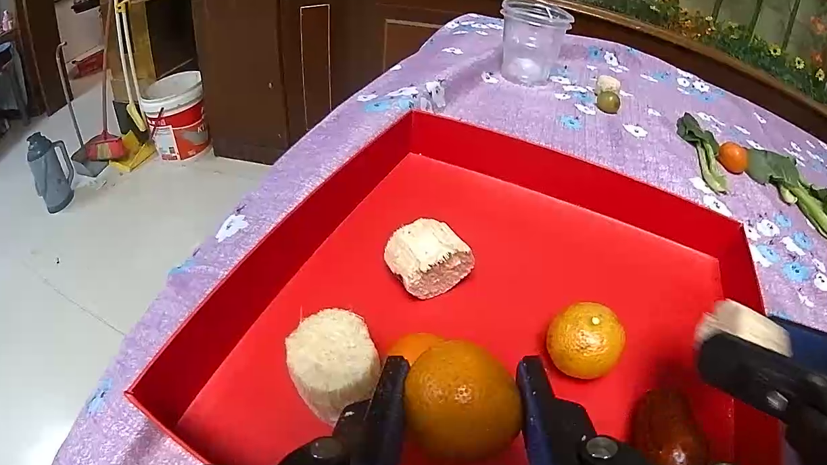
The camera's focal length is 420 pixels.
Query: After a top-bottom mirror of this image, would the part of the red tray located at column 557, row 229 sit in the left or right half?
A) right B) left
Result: A) right
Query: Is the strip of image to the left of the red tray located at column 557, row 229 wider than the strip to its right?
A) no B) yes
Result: B) yes
